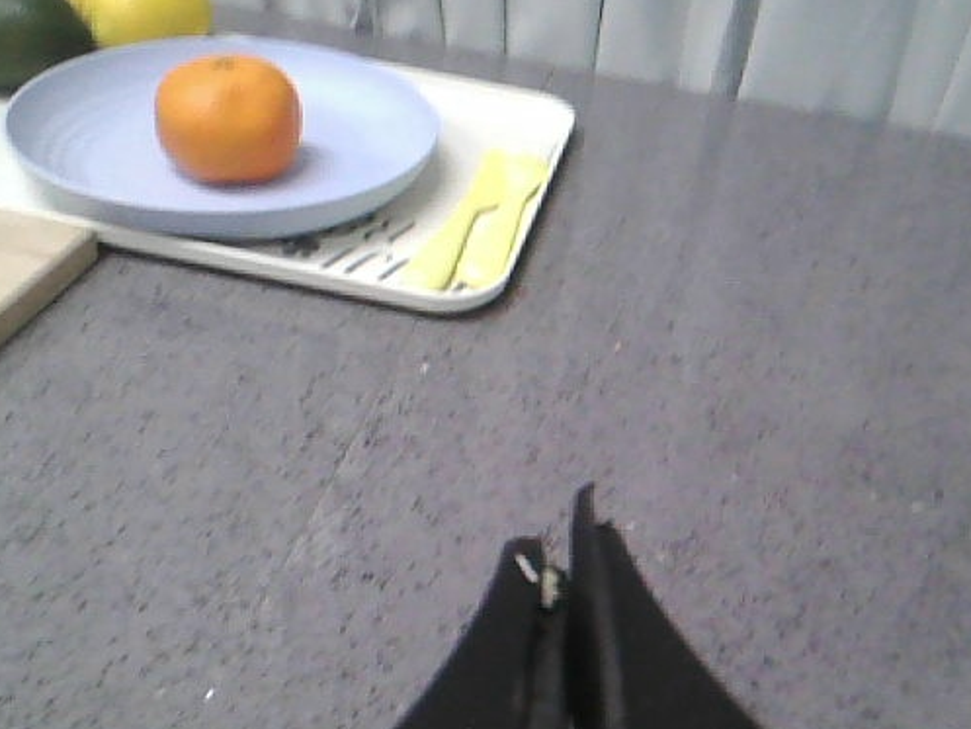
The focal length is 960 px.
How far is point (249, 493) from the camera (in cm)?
35.2
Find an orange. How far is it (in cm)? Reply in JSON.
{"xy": [225, 108], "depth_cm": 49.6}
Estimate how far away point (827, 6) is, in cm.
67.7
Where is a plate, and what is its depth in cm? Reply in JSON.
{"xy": [81, 133], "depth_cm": 55.9}
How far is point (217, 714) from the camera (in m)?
0.28
